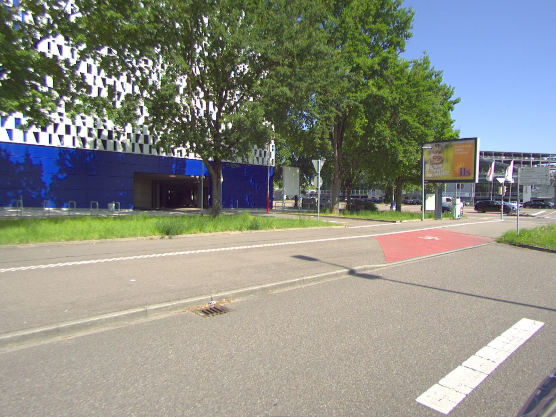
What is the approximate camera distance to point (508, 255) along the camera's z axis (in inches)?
392

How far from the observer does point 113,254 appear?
811cm

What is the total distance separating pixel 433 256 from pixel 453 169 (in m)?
15.6

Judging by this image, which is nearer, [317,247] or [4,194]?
[317,247]

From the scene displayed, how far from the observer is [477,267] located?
819 cm

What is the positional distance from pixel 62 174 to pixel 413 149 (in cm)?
2573

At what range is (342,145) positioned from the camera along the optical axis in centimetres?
2799

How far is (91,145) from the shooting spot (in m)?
29.2

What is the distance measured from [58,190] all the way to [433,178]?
2655 centimetres

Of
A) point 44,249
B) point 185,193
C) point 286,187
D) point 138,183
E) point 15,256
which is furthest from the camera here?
point 185,193

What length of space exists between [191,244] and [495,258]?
28.3ft

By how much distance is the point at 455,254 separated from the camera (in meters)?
10.3

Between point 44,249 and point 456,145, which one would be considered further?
point 456,145

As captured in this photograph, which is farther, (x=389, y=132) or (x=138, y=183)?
(x=138, y=183)

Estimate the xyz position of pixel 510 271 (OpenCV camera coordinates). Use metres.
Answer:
(5.22, 1.36, 7.69)

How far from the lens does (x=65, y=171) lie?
24939mm

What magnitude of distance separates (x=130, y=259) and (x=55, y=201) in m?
21.1

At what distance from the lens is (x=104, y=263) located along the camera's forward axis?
716 cm

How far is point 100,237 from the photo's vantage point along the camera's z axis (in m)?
10.0

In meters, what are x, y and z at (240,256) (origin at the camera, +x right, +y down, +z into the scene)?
(-0.89, 1.12, 8.31)

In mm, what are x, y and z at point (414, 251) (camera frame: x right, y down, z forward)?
(4122, 1253, 10394)

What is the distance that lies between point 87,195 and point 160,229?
1820 cm

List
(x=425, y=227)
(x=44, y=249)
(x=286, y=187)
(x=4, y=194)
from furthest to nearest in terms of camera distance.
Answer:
(x=286, y=187) → (x=4, y=194) → (x=425, y=227) → (x=44, y=249)
